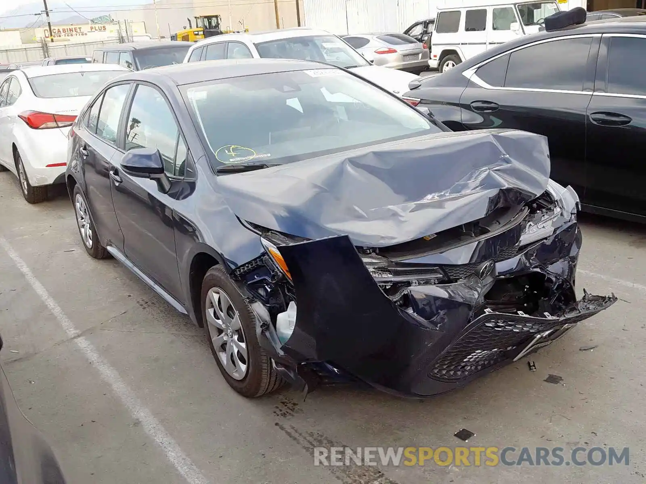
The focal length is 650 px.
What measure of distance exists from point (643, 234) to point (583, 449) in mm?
2937

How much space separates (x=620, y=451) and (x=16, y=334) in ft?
12.7

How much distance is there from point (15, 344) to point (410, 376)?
9.82 feet

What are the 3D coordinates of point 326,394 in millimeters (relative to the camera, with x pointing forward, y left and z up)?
(3441, -18, -811)

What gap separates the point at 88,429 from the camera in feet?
11.0

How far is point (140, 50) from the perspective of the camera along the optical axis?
11758 millimetres

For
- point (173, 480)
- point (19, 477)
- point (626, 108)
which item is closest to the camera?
point (19, 477)

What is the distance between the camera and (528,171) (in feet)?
10.4

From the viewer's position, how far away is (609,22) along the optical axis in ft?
17.1

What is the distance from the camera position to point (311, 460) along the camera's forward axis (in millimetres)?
2941

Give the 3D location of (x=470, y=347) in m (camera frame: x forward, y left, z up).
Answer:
(2.73, -0.62, -0.44)

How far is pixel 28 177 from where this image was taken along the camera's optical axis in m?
7.66

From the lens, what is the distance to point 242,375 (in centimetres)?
337

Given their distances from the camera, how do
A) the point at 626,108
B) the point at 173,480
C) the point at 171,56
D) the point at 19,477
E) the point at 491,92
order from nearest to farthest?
the point at 19,477, the point at 173,480, the point at 626,108, the point at 491,92, the point at 171,56

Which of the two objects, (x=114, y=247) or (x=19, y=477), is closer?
(x=19, y=477)

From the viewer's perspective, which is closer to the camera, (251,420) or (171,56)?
(251,420)

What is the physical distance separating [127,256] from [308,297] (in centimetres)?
256

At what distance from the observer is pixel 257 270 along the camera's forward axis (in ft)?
9.77

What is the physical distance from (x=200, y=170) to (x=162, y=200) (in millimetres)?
426

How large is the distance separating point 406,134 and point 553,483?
2180 mm

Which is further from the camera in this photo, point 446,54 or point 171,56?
point 446,54

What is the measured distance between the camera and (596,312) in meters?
3.03

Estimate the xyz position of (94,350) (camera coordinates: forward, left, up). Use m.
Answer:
(4.20, 1.48, -0.71)
